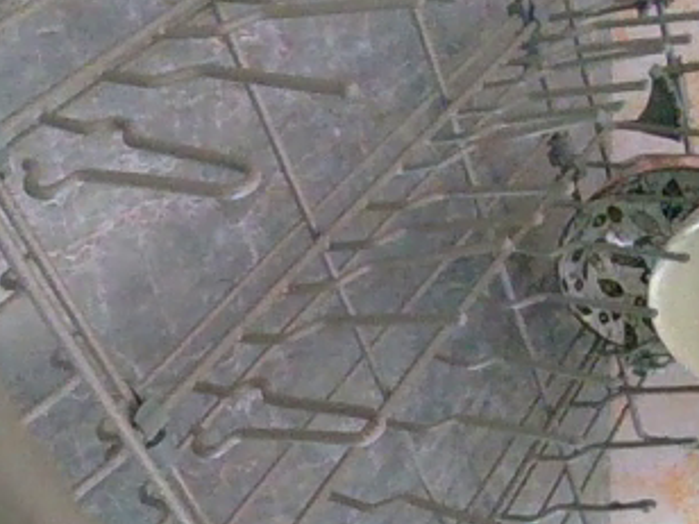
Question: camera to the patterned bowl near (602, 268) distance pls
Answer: 0.523 meters.

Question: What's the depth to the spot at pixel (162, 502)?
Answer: 0.336 meters.

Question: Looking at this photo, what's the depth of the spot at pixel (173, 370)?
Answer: 0.344 meters.

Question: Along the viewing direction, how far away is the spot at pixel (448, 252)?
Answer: 0.475 meters.

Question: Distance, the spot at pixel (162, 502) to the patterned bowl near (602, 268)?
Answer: 0.298 meters.

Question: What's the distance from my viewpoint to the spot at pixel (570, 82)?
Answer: 0.595 meters.

